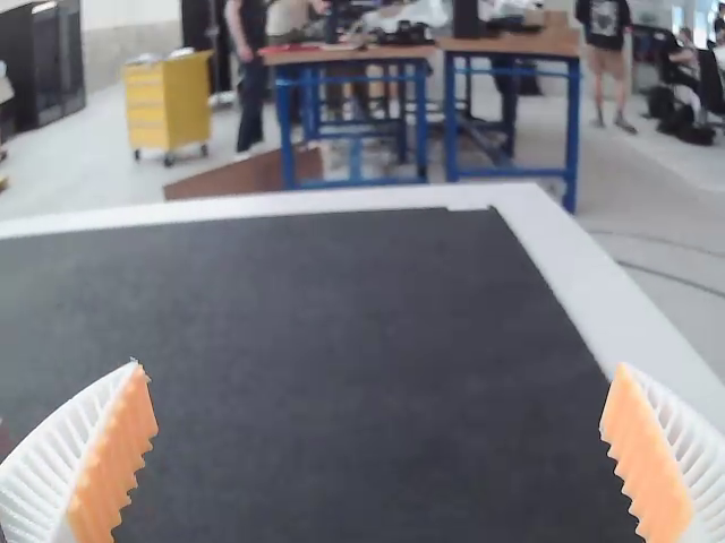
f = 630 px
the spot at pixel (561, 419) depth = 17.5 in
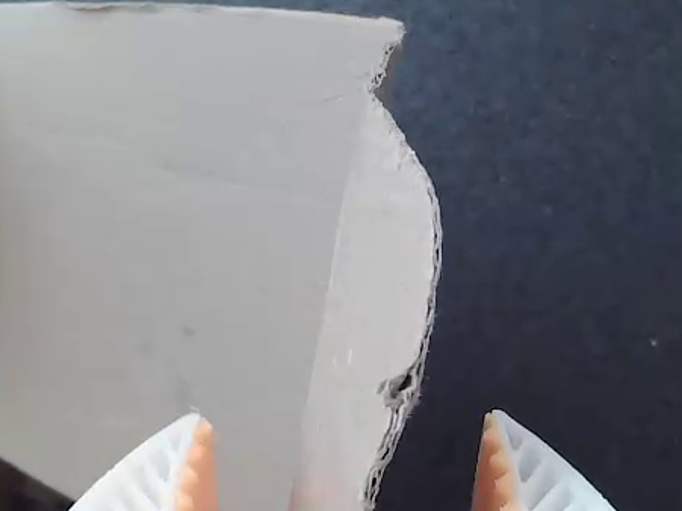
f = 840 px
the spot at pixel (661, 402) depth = 9.5 in
